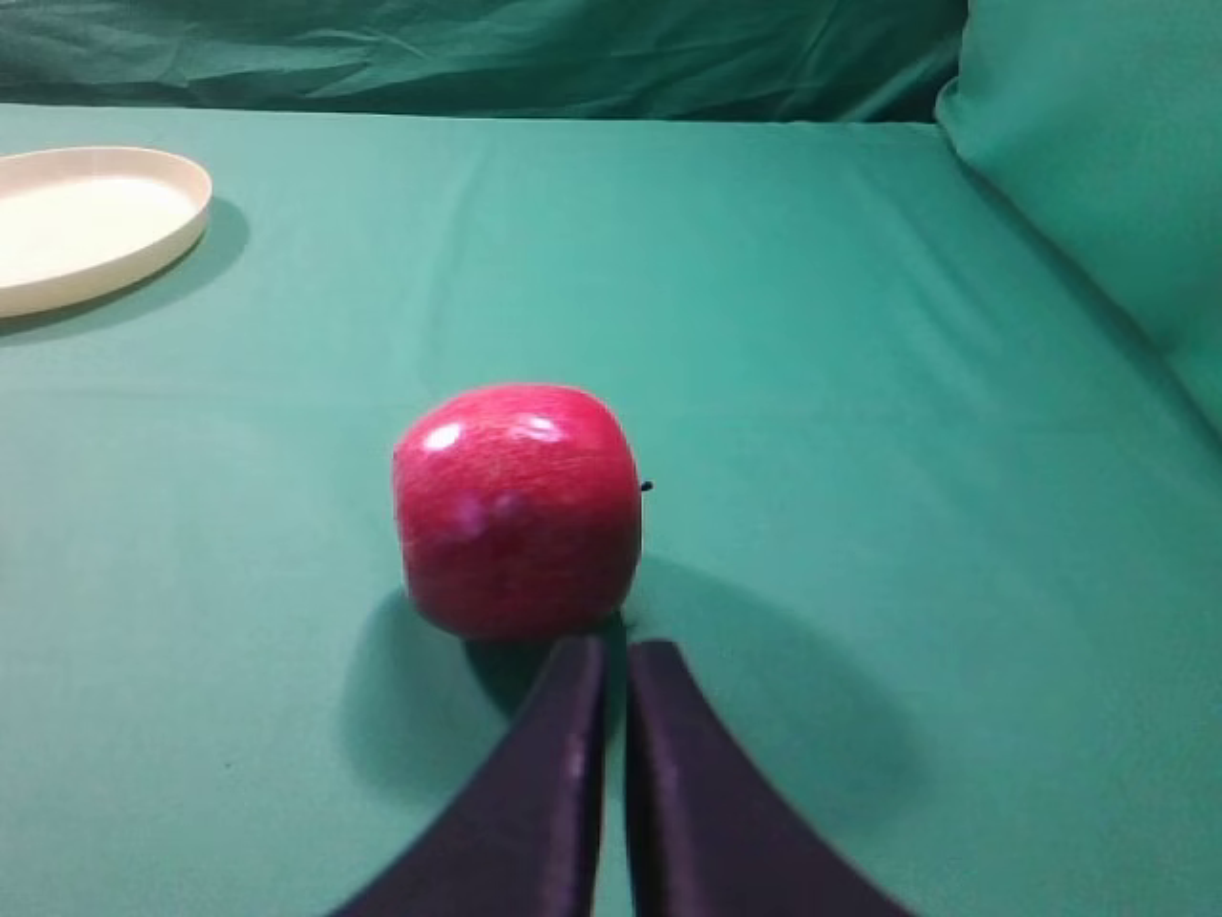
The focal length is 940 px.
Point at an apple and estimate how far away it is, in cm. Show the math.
Position in the image: (514, 507)
Opposite edges: (512, 384), (522, 638)
Size in pixels = sqrt((522 - 512)^2 + (638 - 384)^2) = 254 px
Real size ≈ 7.1 cm
Distance = focal length * real size / size in pixels = 940 * 7.1 / 254 = 26.3 cm
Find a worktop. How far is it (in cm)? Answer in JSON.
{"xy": [804, 346], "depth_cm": 43.0}
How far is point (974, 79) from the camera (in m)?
0.589
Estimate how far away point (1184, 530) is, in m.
0.332
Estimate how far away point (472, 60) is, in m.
0.701
